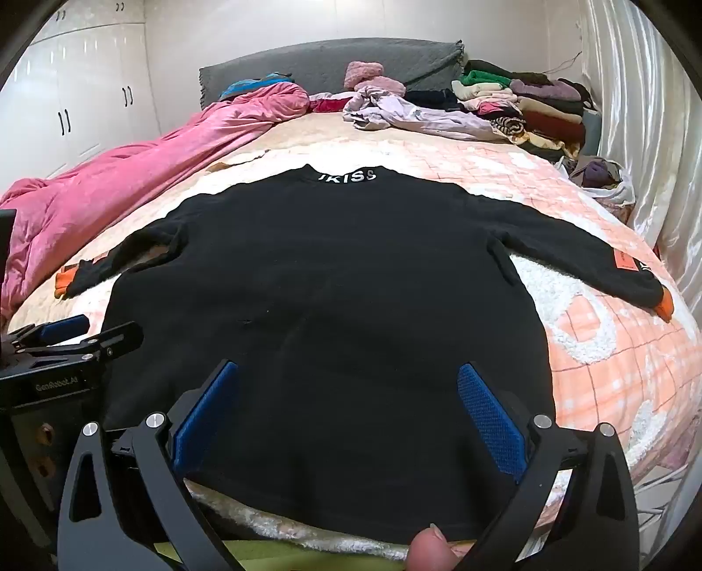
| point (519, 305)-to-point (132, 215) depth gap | 0.28 m |
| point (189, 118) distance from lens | 1.89 m |
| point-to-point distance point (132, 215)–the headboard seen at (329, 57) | 1.89 m |
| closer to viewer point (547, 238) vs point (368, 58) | point (547, 238) |
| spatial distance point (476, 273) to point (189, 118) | 2.88 m |
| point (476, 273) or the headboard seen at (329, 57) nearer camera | point (476, 273) |
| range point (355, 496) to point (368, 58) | 2.26 m |
